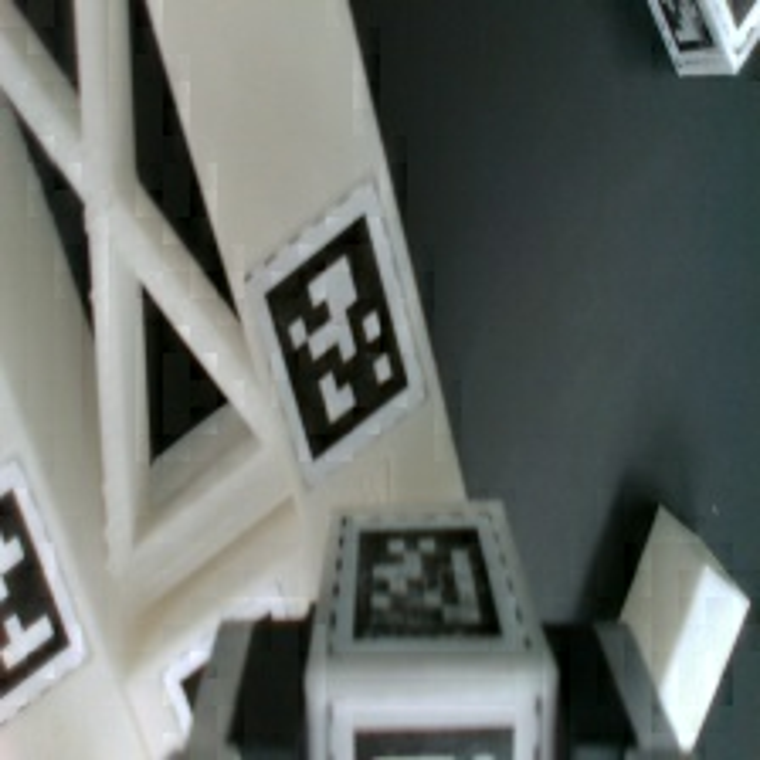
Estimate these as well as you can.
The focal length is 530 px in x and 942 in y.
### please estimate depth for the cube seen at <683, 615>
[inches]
7.6

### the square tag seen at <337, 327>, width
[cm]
2.4

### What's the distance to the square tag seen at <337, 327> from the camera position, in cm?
9.5

